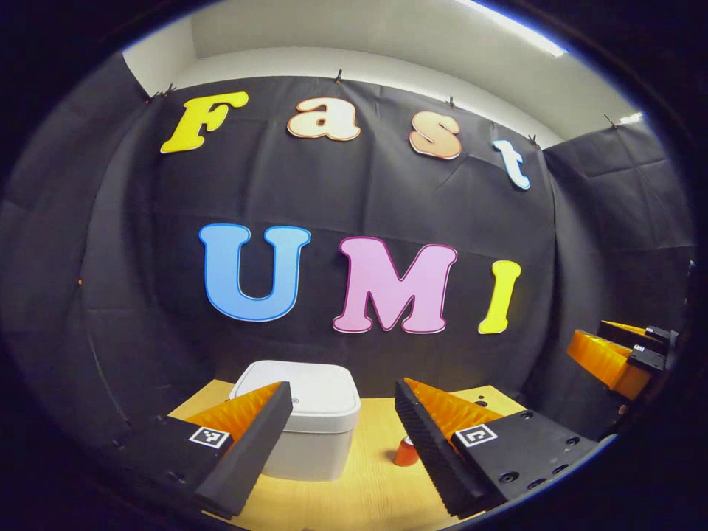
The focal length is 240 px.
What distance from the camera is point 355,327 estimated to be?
66.6 centimetres

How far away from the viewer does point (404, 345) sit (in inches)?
27.42

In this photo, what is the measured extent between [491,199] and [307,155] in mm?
625

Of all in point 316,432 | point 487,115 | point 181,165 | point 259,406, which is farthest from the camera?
point 487,115

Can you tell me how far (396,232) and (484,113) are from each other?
78.6 centimetres

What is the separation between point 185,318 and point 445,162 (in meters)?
1.03

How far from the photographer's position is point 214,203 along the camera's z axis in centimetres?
58.6

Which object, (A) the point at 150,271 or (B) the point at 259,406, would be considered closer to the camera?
(B) the point at 259,406

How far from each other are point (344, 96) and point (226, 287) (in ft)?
2.69

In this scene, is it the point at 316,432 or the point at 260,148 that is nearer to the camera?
the point at 316,432

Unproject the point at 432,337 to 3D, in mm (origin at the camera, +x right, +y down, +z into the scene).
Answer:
(256, 262, 701)

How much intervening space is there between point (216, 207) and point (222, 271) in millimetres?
216

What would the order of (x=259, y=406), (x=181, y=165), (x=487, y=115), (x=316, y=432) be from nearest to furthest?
(x=259, y=406), (x=316, y=432), (x=181, y=165), (x=487, y=115)

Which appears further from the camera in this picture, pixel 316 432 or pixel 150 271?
pixel 150 271

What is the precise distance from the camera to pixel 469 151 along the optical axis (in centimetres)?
67.8

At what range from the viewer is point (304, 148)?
62.1 cm

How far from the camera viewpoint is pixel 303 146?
62.0cm

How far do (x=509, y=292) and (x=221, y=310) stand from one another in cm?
96.5

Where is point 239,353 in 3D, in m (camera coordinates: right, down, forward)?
(-0.369, 0.322, 0.648)

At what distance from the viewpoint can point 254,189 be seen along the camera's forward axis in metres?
0.61

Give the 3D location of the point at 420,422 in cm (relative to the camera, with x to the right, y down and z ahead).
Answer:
(3.4, 8.7, 8.9)

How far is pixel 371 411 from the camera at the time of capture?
646 millimetres

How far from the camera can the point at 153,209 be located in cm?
55.1
